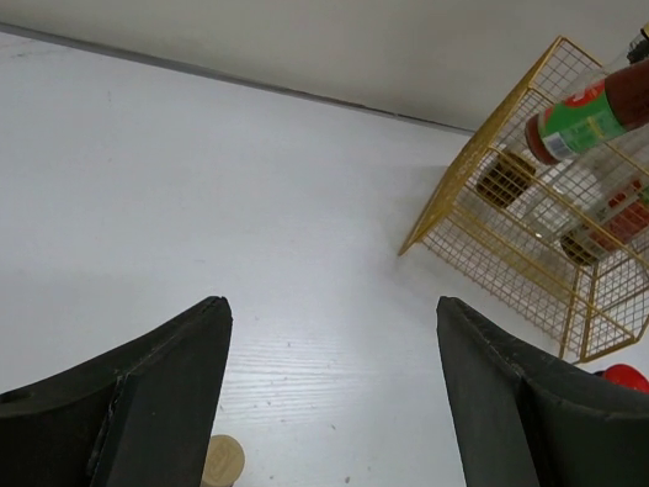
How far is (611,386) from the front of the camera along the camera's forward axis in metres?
0.075

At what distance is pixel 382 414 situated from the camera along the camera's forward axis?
0.472m

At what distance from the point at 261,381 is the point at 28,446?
0.403 m

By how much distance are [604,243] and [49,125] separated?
661 millimetres

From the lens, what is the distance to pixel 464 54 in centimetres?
69.1

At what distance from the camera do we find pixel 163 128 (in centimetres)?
56.2

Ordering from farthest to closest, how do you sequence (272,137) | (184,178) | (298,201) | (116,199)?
(272,137) → (298,201) → (184,178) → (116,199)

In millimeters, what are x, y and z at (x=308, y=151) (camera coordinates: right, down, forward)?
(-20, -119, 628)

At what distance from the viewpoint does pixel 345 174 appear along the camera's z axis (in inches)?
24.83

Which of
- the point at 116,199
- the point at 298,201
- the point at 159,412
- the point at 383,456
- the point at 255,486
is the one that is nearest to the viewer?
the point at 159,412

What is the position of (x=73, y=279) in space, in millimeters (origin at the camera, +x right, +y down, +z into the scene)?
(-222, 32, 437)

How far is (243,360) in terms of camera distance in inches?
17.80

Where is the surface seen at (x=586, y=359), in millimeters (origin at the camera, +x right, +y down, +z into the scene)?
(333, 147, 588)

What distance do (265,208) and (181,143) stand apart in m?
0.121

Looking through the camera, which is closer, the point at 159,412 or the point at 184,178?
the point at 159,412

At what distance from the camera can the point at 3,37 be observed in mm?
551

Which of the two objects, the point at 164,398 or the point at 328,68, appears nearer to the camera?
the point at 164,398

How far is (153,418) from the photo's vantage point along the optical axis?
9.2 centimetres

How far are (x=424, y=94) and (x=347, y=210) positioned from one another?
27.0 cm

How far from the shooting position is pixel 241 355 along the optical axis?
454 millimetres

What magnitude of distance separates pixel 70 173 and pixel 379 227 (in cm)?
34.4

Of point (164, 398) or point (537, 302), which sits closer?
point (164, 398)

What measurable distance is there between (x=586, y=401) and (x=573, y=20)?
2.479 ft
